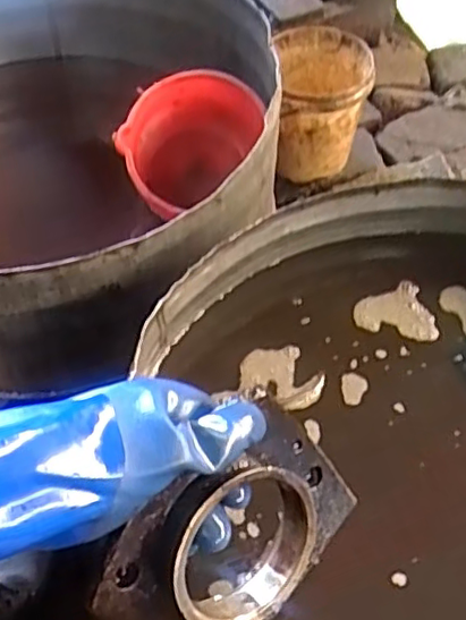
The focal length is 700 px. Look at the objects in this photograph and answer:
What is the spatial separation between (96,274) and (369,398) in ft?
0.841

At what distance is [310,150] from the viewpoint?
3.429 ft

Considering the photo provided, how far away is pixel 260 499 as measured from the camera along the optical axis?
53.7cm

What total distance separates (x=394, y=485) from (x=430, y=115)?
33.40 inches

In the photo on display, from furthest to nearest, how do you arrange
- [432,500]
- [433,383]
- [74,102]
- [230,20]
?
[74,102] > [230,20] > [433,383] > [432,500]

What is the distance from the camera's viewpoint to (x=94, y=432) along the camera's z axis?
33.5 centimetres

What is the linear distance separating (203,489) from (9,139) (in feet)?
2.762

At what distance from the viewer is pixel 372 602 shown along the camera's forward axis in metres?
0.503

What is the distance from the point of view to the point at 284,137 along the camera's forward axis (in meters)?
1.028

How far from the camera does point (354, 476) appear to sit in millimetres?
553

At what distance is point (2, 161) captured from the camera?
108.6 cm

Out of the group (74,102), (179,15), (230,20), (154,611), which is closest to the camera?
(154,611)

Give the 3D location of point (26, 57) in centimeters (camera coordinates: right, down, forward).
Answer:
(-29.8, -36.5, 99.5)

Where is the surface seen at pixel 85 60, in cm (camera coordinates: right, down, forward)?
(-21.8, -36.8, 102.4)

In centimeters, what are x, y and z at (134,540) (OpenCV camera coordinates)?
(-5.4, 12.6, 37.6)

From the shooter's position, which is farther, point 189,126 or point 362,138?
point 362,138

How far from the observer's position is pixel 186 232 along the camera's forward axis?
25.03 inches

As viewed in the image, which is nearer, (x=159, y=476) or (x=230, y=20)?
(x=159, y=476)

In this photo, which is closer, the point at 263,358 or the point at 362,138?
the point at 263,358

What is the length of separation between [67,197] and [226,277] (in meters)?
0.597

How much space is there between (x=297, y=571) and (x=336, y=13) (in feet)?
3.743

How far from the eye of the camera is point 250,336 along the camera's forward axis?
26.55 inches

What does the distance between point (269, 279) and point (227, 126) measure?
28.1 cm
